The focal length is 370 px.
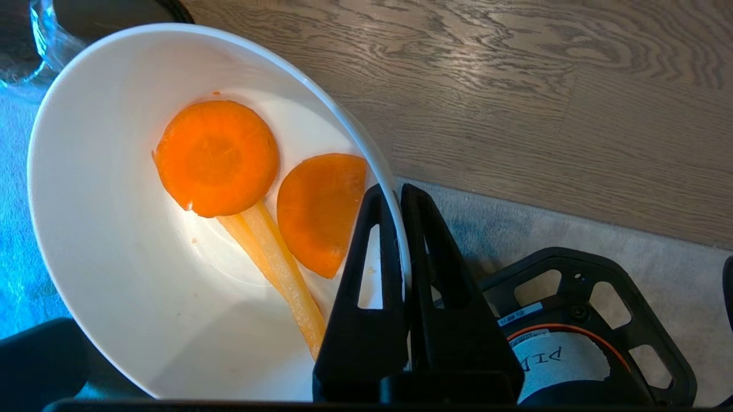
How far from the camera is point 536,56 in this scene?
0.660 metres

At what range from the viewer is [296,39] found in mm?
725

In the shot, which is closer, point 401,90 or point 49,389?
point 401,90

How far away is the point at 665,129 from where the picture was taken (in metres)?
0.653

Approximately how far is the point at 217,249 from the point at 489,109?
2.127ft

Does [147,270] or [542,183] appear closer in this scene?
[147,270]

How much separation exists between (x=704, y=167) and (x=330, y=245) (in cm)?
81.7

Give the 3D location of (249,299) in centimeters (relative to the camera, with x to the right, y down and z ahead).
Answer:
(-5.2, 4.0, 15.9)

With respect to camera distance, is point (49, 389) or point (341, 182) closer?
point (341, 182)

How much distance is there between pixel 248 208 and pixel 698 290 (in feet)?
2.995

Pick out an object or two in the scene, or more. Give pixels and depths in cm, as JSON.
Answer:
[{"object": "bowl", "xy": [102, 241], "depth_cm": 12.9}]

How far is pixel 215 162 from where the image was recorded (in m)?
0.135

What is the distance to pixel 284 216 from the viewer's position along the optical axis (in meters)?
0.142

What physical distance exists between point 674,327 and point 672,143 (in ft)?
1.224

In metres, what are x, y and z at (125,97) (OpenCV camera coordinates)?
(-0.077, -0.035, 0.115)

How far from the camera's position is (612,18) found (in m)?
0.625

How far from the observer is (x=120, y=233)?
0.134 meters

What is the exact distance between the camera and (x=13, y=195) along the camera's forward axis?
941 mm
